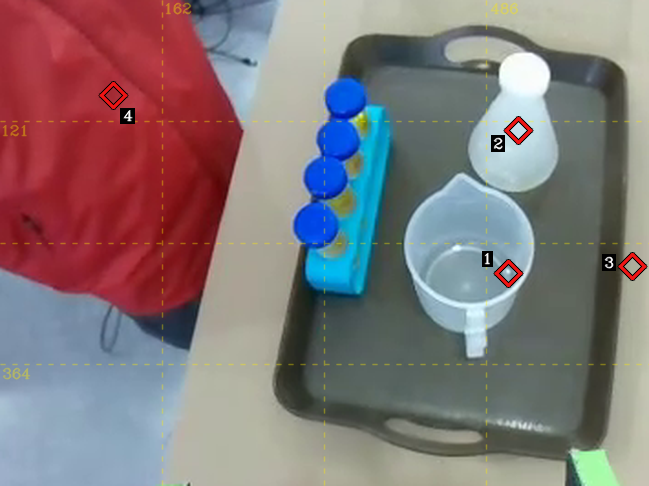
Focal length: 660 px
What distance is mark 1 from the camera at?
approximately 575 millimeters
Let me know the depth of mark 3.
approximately 566 millimeters
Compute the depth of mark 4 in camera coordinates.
approximately 572 millimeters
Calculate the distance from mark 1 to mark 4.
approximately 388 millimeters
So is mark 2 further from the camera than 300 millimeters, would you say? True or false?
true
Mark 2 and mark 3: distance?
approximately 171 millimeters
